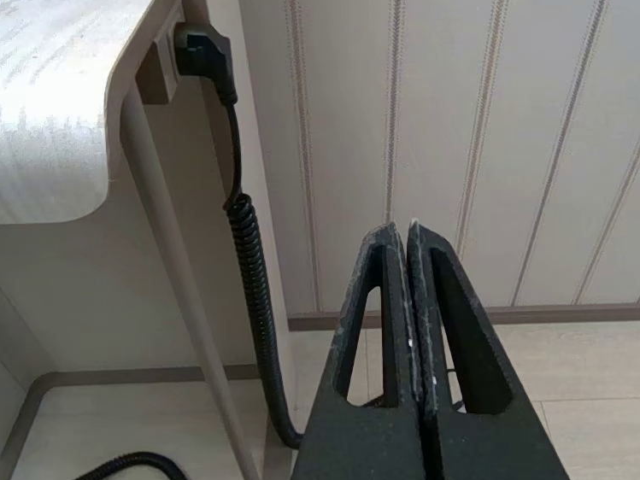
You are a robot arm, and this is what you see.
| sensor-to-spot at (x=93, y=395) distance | 111 cm. |
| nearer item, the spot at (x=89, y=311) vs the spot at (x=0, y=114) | The spot at (x=0, y=114). |
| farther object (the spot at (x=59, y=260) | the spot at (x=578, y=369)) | The spot at (x=578, y=369). |
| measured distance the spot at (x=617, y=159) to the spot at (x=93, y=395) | 106 cm. |
